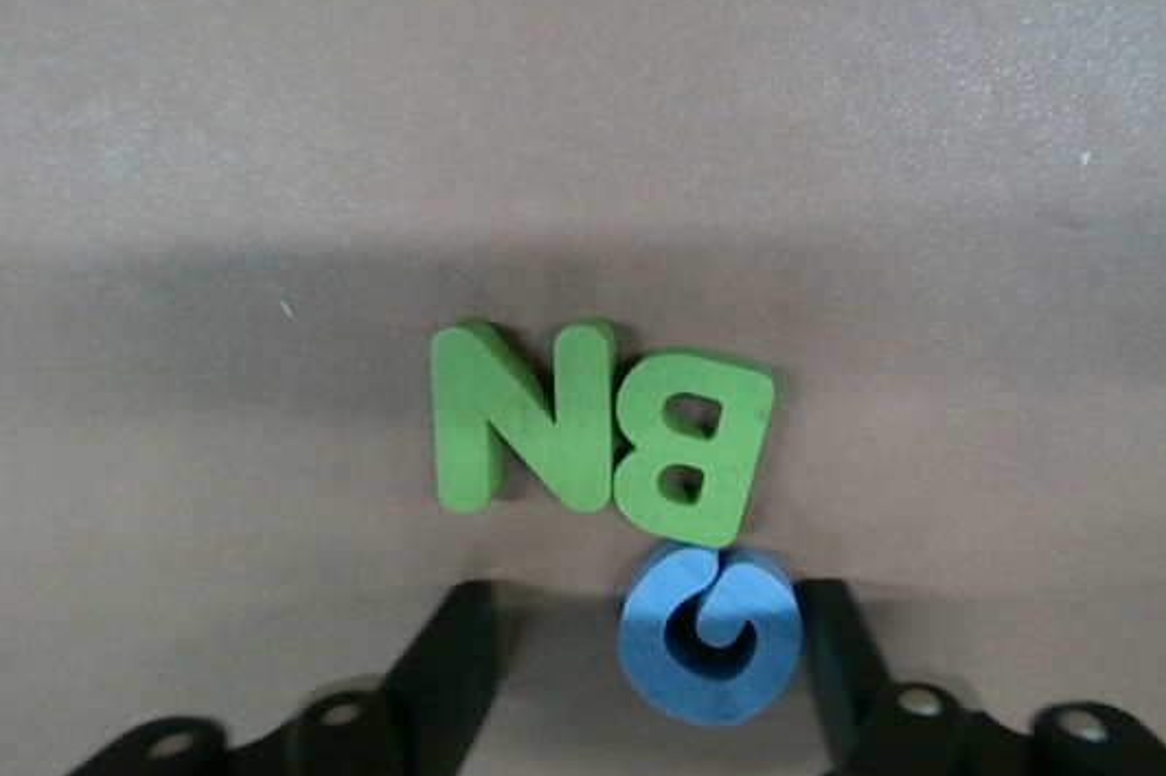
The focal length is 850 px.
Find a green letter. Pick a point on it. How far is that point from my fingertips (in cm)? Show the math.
Where the fingertips would meet: at (650, 617), depth ~ 16.4 cm
Green letter: at (489, 402), depth ~ 13.9 cm
Ahead = object depth - fingertip depth = 13.9 - 16.4 = -2.5 cm
Right of the fingertips ~ -2.5 cm
Down from the fingertips ~ -4.4 cm
Distance = sqrt(ahead**2 + right**2 + down**2) = sqrt((-2.5)**2 + (-2.5)**2 + (-4.4)**2) = 5.6 cm
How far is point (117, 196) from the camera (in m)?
0.144
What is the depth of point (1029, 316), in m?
0.144
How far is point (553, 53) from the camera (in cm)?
14.0
